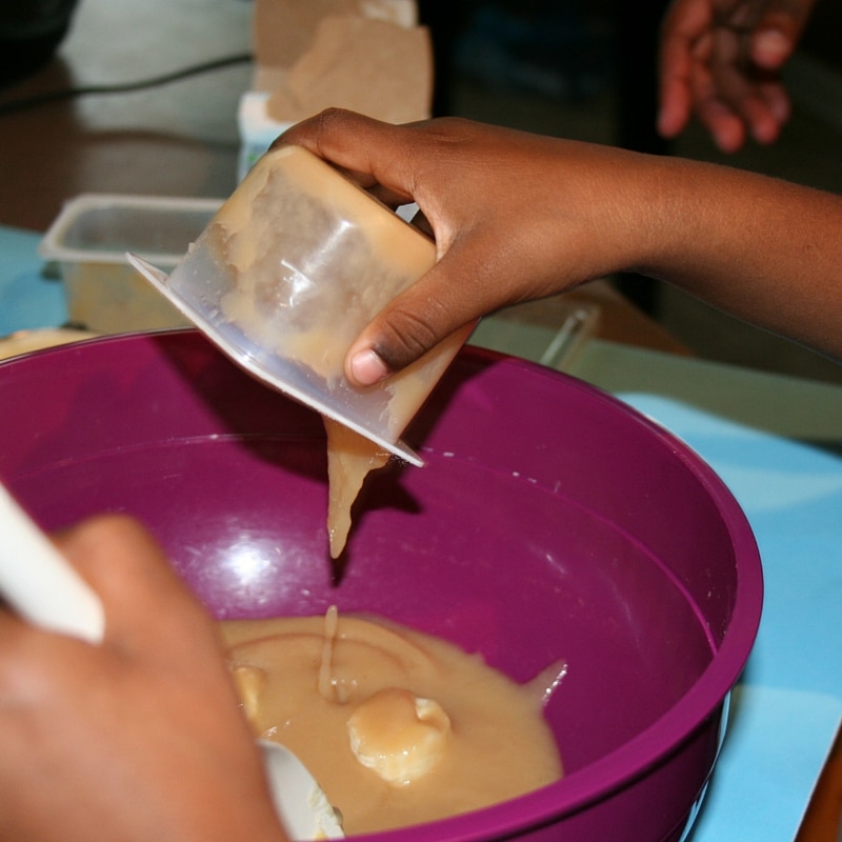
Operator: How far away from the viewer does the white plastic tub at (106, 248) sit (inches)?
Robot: That's 34.8 inches.
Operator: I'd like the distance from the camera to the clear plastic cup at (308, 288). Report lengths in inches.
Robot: 21.0 inches or so.
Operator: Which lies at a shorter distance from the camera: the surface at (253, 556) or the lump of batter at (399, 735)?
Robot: The lump of batter at (399, 735).
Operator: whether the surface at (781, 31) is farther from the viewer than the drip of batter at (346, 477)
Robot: Yep
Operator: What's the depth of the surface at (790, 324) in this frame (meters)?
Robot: Roughly 0.643 meters from the viewpoint.
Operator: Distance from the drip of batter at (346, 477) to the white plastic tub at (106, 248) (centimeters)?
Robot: They're about 33.2 centimeters apart.
